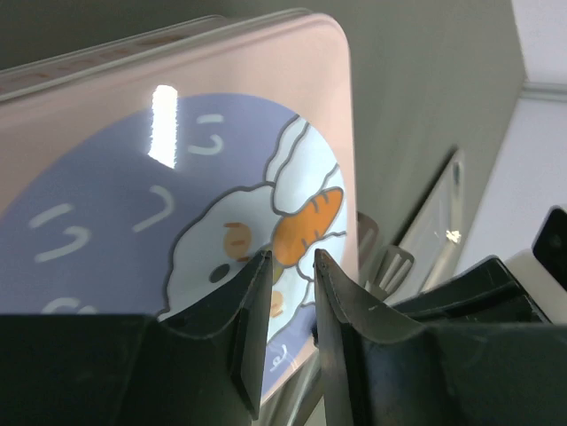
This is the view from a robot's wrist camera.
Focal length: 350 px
* **the spot at pixel x=279, y=380 z-depth:** 7.6 inches
* **lens-to-spot at pixel x=437, y=208 distance:** 21.4 inches
* **the spot at pixel x=85, y=263 z-depth:** 3.9 inches
* **sensor-to-spot at pixel x=186, y=42 distance:** 4.1 inches
* **Euclidean the spot at pixel x=491, y=280–the spot at pixel x=59, y=234:** 8.7 inches
* **the spot at pixel x=126, y=301 or the spot at pixel x=59, y=234 farther away:** The spot at pixel x=126, y=301
* **viewer distance to the spot at pixel x=491, y=280:** 8.2 inches
